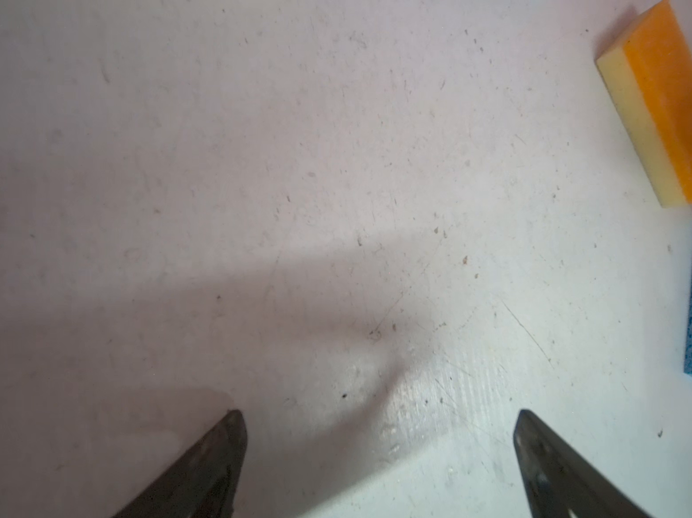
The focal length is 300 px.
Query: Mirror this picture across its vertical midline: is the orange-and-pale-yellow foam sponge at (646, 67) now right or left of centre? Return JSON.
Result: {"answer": "left"}
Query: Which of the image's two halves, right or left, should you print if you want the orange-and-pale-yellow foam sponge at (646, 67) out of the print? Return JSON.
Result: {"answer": "left"}
